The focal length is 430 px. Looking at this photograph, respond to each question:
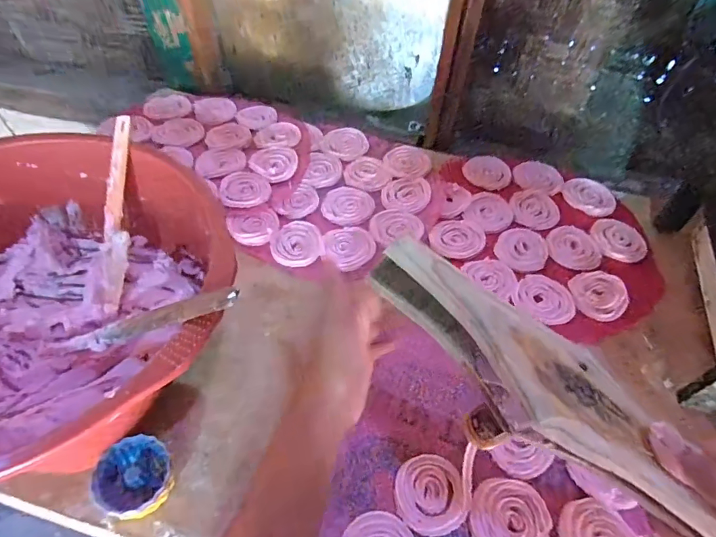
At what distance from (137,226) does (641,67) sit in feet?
2.851

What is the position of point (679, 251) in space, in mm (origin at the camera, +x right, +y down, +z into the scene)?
(477, -26, 633)

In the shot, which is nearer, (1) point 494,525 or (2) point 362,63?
(1) point 494,525

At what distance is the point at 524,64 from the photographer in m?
0.794

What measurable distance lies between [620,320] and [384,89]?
1.974 ft

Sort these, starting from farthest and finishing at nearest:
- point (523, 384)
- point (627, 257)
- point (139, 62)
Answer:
point (139, 62) → point (627, 257) → point (523, 384)

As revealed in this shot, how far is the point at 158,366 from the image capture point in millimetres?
345

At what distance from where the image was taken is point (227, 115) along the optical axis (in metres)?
0.767

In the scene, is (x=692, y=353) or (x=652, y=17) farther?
(x=652, y=17)

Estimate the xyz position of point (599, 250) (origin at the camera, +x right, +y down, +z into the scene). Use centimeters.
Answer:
(34.8, -2.6, 61.3)

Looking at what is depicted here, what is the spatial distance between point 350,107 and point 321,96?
0.220 feet

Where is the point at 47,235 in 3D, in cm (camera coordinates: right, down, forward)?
(-38.6, -4.2, 52.8)

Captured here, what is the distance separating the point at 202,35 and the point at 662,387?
3.029ft

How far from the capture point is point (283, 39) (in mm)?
830

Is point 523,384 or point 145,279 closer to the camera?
point 523,384

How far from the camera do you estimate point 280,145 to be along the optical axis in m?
0.714

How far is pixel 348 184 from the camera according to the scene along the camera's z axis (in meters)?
0.684

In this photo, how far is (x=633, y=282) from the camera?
0.592 meters

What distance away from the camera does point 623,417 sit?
0.850ft

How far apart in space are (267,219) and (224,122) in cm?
25.9

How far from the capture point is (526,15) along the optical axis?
2.416 ft

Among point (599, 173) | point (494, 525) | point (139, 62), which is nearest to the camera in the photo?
point (494, 525)

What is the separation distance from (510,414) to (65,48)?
50.02 inches
